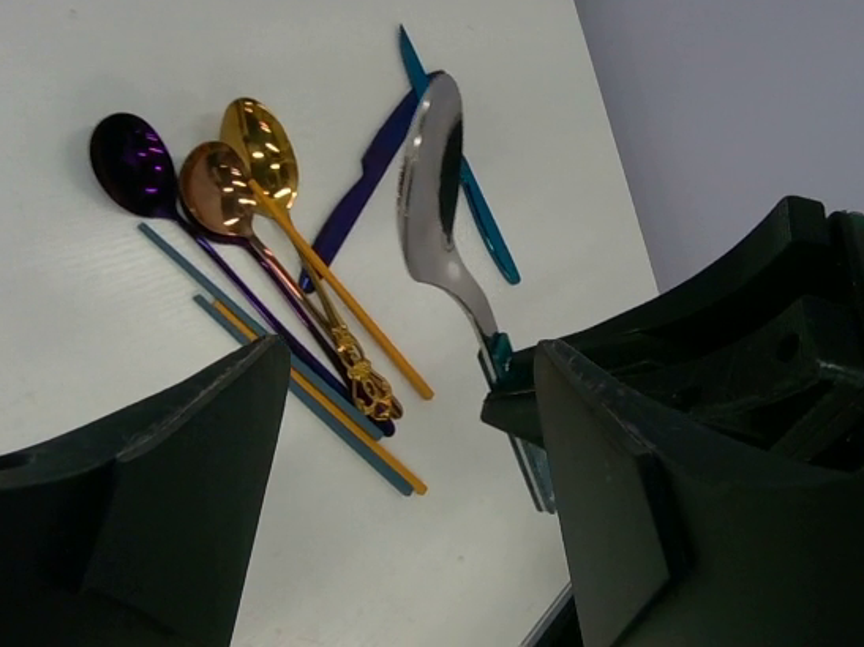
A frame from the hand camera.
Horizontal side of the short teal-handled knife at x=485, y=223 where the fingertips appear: left
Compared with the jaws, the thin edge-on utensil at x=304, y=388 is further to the left in the image.
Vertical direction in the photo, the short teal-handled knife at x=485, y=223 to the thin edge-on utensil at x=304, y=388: down.
